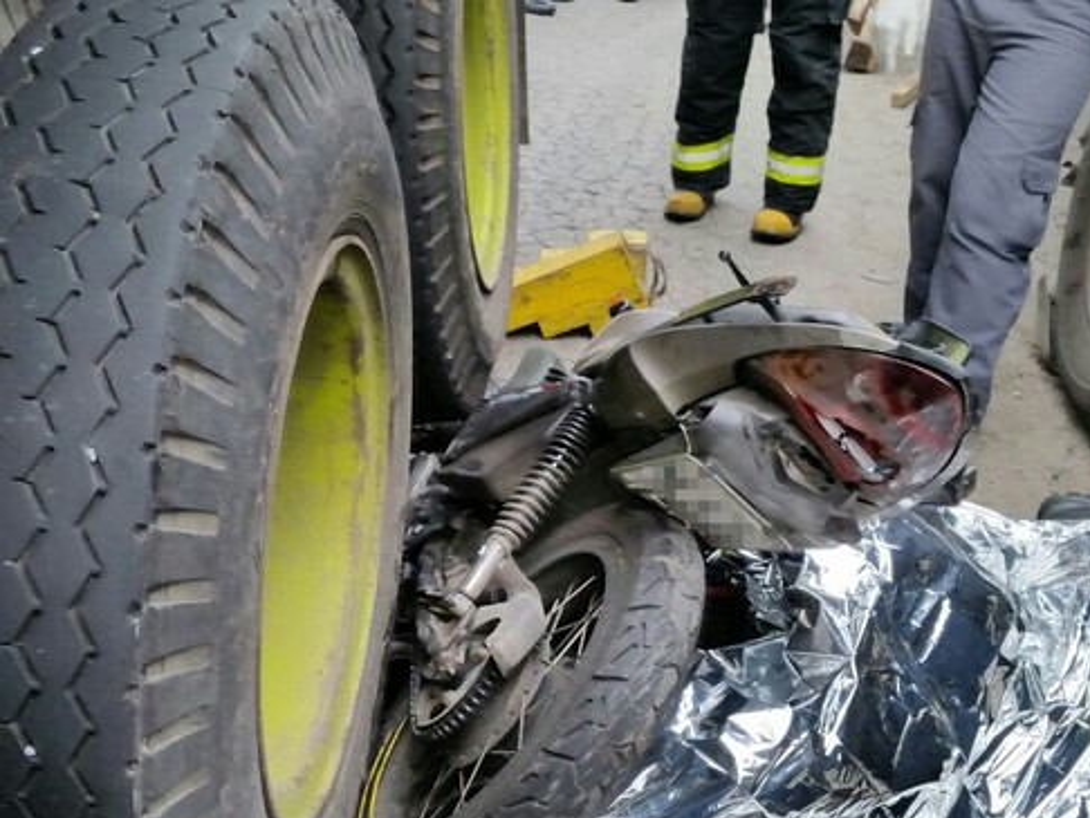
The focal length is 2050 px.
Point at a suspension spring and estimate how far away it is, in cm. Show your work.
Location: (546, 480)
Edge pixels: (505, 543), (588, 409)
Span in pixels = sqrt((588 - 505)^2 + (543 - 409)^2) = 158 px
Physical span: about 19.7 cm
Distance from the camera = focal length * physical span / span in pixels = 2050 * 19.7 / 158 = 255.6 cm
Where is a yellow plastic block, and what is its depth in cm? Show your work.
Location: (579, 285)
Edge pixels: (507, 319), (644, 256)
Span in pixels = sqrt((644 - 507)^2 + (319 - 256)^2) = 151 px
Physical span: about 27.0 cm
Distance from the camera = focal length * physical span / span in pixels = 2050 * 27.0 / 151 = 366.6 cm
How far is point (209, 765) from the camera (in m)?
1.907
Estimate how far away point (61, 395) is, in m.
1.805
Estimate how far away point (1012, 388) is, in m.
3.860
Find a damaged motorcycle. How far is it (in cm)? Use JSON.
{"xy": [613, 565], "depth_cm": 250.5}
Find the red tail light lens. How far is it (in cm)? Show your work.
Location: (871, 415)
Edge pixels: (750, 359), (954, 456)
Span in pixels = sqrt((954 - 750)^2 + (456 - 359)^2) = 226 px
Physical span: about 27.3 cm
Distance from the camera = focal length * physical span / span in pixels = 2050 * 27.3 / 226 = 247.6 cm
